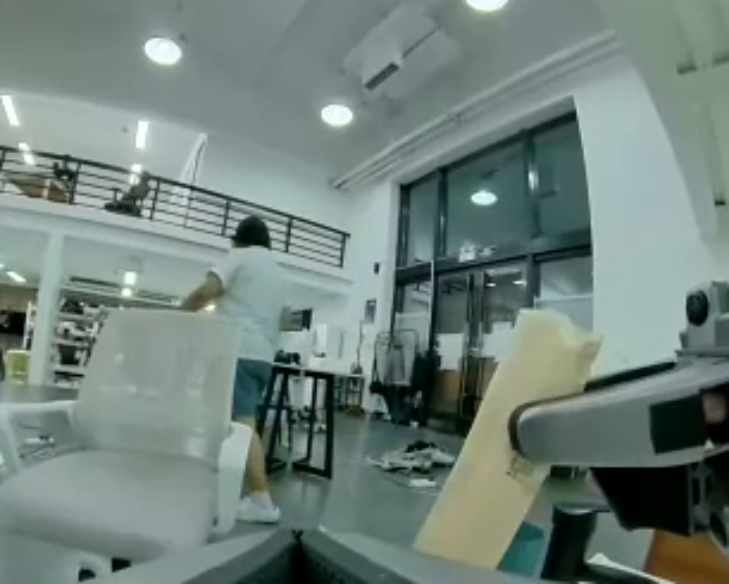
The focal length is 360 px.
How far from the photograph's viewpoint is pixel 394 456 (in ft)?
10.041

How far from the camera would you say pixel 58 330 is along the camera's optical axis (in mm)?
4124

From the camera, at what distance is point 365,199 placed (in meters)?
7.189

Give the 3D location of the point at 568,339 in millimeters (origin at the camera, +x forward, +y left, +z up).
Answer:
(159, -94, -19)

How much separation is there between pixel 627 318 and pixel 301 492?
12.065 feet

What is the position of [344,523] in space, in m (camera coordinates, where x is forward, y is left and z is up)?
(1.629, 0.070, -1.194)

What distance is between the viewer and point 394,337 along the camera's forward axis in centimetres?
627.2

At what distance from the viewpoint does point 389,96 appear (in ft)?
18.903

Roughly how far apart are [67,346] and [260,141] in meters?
4.829

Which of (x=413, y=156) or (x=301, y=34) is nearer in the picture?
(x=301, y=34)

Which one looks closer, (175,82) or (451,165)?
(175,82)

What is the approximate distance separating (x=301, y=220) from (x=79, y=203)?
375.0cm

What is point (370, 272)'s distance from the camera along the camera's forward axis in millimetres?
6764

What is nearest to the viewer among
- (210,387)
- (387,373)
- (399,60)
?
(210,387)

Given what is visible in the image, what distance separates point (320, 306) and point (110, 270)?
4.009 meters

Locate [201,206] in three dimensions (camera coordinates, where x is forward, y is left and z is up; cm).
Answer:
(574.6, 270.9, 154.3)

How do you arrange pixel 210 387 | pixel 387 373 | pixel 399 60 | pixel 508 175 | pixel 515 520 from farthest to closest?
pixel 387 373, pixel 508 175, pixel 399 60, pixel 210 387, pixel 515 520

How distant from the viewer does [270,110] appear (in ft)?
20.385

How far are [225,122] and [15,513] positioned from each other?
6.648 metres

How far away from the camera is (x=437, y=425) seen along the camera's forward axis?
5.332 meters

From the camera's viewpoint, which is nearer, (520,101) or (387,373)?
(520,101)

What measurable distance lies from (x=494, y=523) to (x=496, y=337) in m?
5.250

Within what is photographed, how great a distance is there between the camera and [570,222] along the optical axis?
15.098ft
